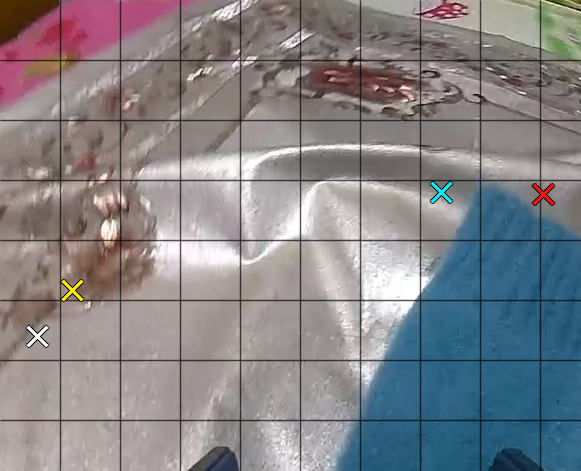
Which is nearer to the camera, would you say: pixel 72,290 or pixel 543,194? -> Pixel 72,290
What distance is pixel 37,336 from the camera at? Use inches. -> About 8.5 in
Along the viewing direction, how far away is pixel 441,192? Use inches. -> About 10.9 in
